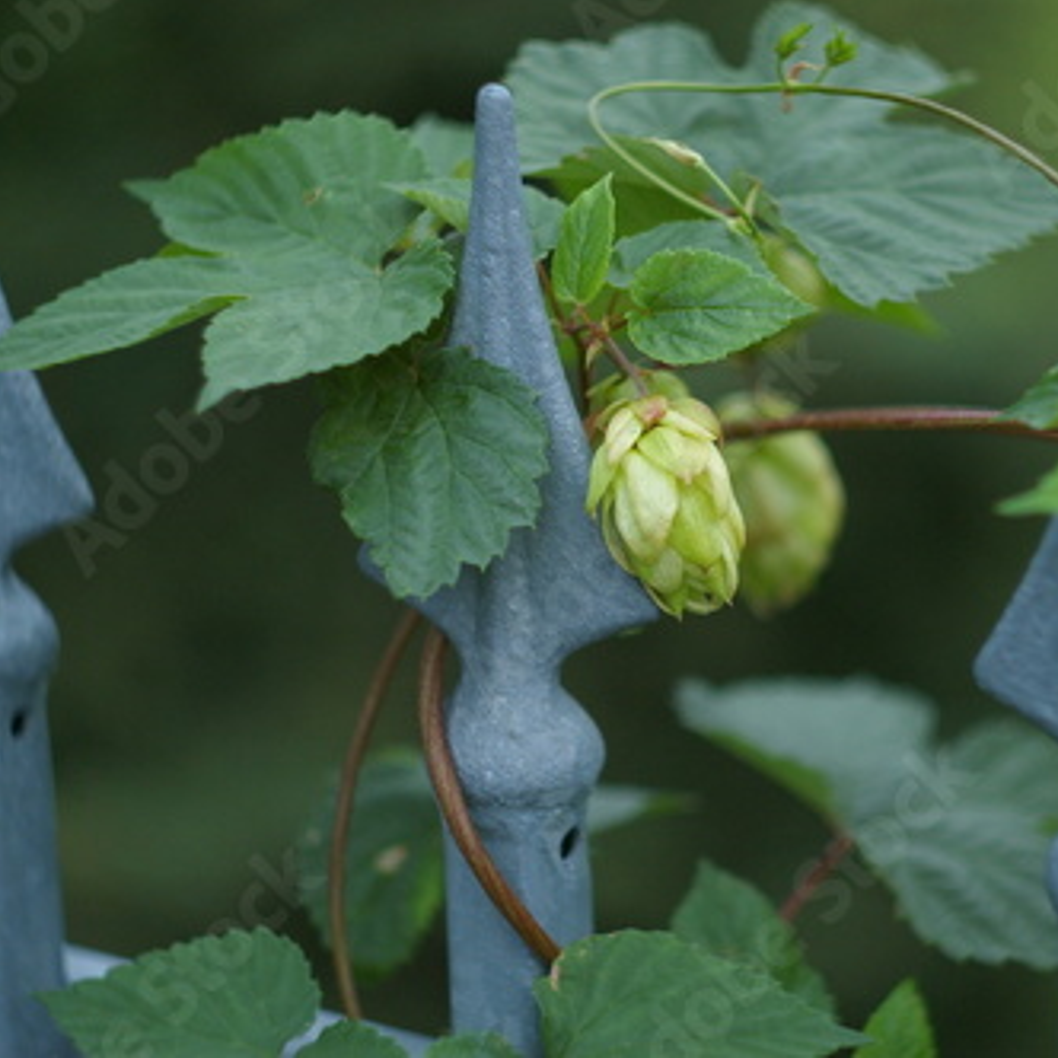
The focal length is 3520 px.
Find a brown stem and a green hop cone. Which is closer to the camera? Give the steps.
Brown stem: pixel (348, 807), depth ~ 60.0 cm
Green hop cone: pixel (667, 501), depth ~ 52.0 cm
Compare the depths: 52.0 < 60.0
Closer: green hop cone
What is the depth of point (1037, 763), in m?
0.732
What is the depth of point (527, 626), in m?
0.550
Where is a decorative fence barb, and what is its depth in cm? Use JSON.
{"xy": [527, 632], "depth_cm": 55.0}
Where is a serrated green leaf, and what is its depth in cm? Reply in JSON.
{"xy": [262, 262], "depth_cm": 56.4}
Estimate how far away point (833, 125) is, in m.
0.649
